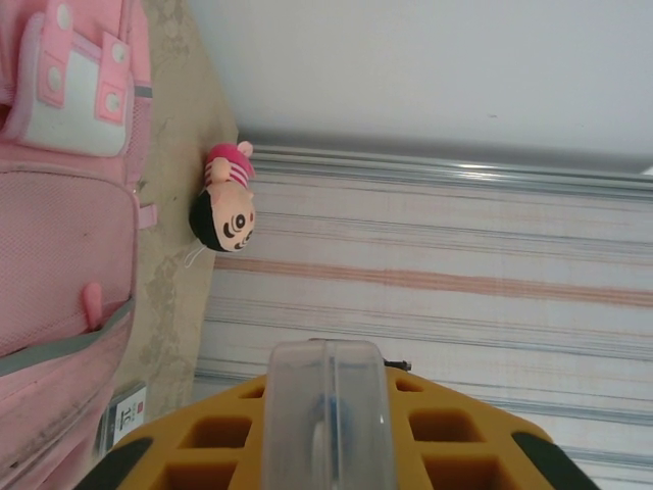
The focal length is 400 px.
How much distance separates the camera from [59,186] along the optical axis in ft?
0.70

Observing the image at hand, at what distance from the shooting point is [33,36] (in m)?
0.19

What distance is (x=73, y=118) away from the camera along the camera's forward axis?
9.38 inches

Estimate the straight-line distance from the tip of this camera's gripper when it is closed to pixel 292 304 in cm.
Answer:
71.9

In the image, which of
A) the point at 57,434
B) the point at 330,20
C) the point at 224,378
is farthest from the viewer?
the point at 224,378

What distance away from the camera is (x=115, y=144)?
0.942 feet

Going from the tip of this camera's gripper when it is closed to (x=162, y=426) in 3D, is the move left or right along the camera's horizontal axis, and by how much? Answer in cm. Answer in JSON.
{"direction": "left", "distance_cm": 2.8}

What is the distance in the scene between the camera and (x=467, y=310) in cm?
79.5

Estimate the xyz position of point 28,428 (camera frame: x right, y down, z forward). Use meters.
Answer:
(-0.153, 0.097, 0.205)

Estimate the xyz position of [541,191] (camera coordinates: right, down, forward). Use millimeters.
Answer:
(486, -113, 876)

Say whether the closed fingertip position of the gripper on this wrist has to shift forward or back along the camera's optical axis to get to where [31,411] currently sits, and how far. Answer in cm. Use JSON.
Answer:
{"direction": "forward", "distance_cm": 11.6}

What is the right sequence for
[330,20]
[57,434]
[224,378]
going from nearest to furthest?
[57,434]
[330,20]
[224,378]

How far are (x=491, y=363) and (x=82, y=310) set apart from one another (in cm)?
72.6

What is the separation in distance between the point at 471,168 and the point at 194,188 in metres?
0.60

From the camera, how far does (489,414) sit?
68 mm

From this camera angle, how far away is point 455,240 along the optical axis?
33.09 inches

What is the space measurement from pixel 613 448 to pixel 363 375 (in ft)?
2.98

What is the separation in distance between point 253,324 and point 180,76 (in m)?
0.47

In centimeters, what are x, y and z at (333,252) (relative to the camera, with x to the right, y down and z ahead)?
(2.3, 2.1, 83.7)

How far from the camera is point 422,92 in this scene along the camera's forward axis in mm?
727

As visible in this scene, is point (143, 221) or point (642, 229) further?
point (642, 229)

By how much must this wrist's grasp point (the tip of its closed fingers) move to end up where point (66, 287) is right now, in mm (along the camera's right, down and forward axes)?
(-152, -8, 139)

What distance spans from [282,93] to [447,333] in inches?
22.45

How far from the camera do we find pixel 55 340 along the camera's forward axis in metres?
0.23

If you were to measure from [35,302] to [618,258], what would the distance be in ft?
3.25

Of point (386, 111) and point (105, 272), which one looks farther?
point (386, 111)

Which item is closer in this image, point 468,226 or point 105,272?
point 105,272
